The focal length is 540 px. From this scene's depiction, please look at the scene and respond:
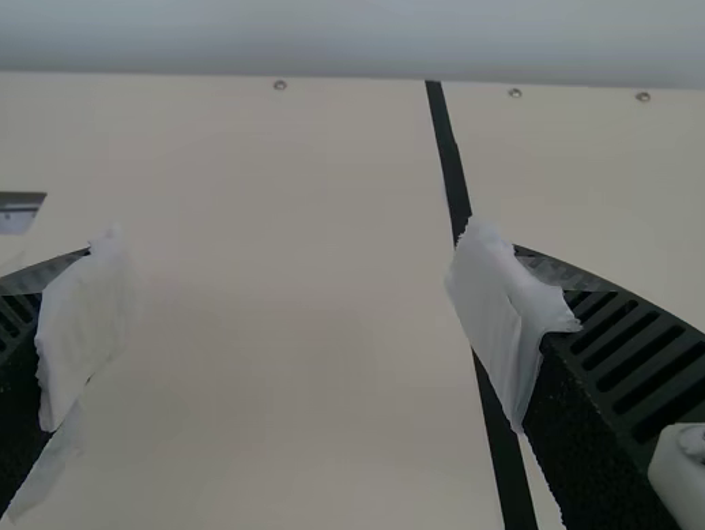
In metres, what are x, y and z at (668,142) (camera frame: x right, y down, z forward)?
(0.316, -0.123, 0.544)

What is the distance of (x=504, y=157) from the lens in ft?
1.69

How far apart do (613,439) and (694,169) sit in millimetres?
545

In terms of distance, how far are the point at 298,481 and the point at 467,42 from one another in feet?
1.69

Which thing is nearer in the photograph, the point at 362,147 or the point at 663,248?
the point at 663,248

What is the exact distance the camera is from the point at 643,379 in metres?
0.08

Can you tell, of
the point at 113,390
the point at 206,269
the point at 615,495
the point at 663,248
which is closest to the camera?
the point at 615,495

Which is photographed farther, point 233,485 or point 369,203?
point 369,203

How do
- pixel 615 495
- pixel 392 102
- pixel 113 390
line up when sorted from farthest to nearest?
pixel 392 102, pixel 113 390, pixel 615 495

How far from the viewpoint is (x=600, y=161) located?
0.52 metres

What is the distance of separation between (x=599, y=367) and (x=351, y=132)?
1.541 feet

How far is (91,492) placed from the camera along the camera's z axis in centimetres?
30.1

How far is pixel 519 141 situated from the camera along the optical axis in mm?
532

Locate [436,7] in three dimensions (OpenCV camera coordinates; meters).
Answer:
(0.092, -0.284, 0.589)

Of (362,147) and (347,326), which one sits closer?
(347,326)

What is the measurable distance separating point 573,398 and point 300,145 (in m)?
0.46

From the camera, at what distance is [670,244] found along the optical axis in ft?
1.48

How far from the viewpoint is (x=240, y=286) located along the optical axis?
0.40m

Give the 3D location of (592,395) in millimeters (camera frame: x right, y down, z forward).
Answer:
(34, 18, 76)

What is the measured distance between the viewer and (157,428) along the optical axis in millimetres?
327

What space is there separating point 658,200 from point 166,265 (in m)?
0.43

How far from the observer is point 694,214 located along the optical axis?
47.7 cm
